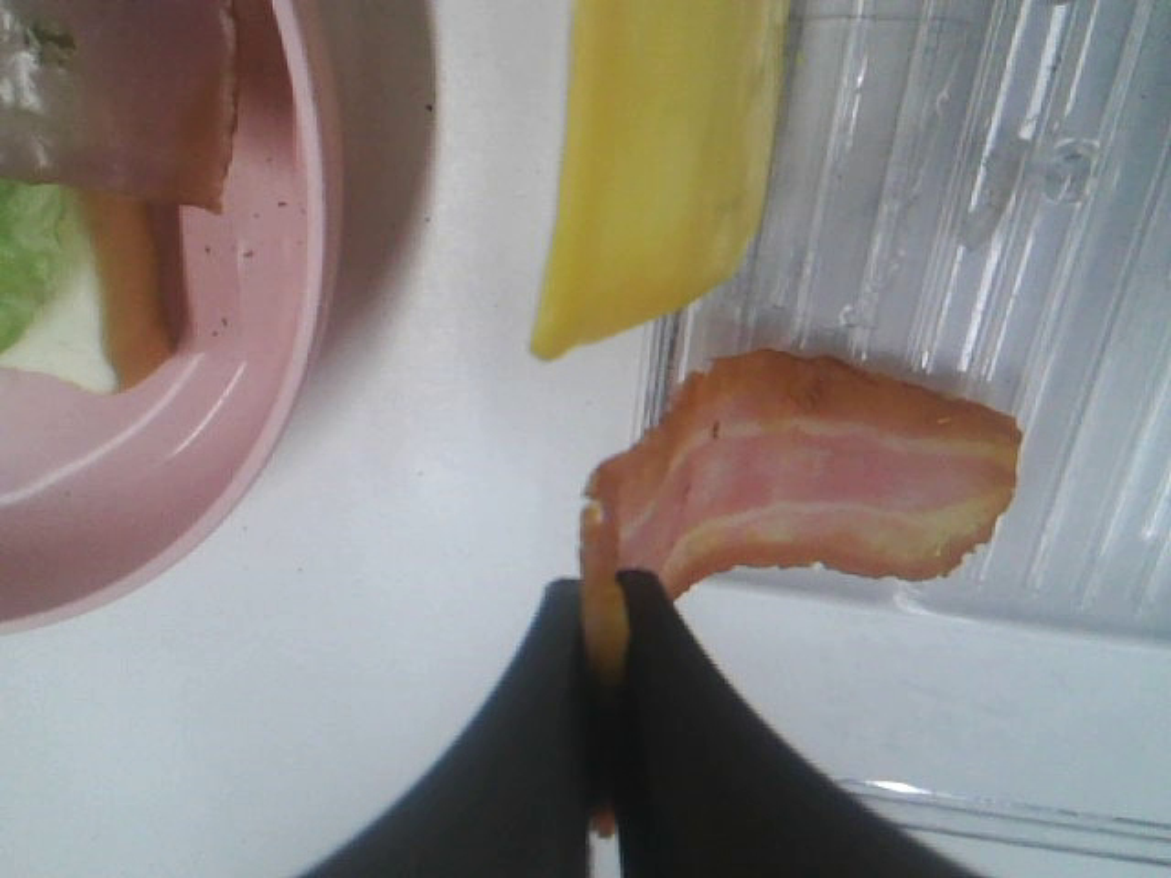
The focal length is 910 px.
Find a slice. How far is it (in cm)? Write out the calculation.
Pixel: (782, 461)
Edge pixels: (792, 355), (806, 563)
Span in pixels = √((806 - 792)² + (563 - 355)²) = 208 px
True span ≈ 4.2 cm
Depth = focal length × true span / span in pixels = 910 × 4.2 / 208 = 18.4 cm
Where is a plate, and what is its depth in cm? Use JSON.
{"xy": [116, 483], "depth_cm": 19.7}
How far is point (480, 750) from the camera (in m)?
0.08
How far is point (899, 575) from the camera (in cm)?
18.6
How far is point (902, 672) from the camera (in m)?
0.21
